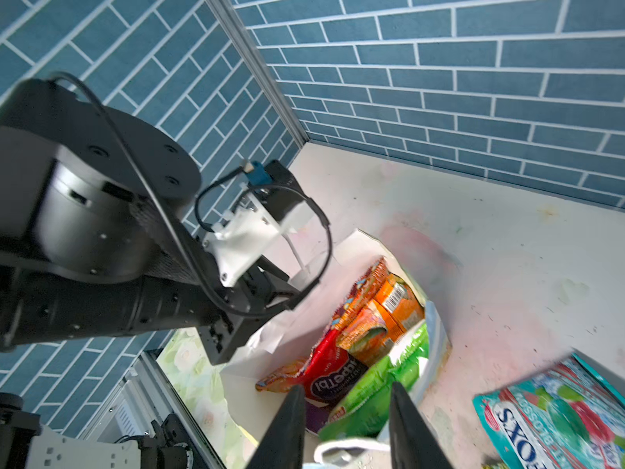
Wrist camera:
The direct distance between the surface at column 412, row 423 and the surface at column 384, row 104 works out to 58 cm.
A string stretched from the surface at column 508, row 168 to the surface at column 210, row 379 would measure 75 cm.
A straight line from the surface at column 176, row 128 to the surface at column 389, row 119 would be 47 cm long.
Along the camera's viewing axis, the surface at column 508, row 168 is 48 cm out.
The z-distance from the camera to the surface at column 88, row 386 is 66 cm.
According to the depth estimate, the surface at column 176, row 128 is 63 cm from the camera.
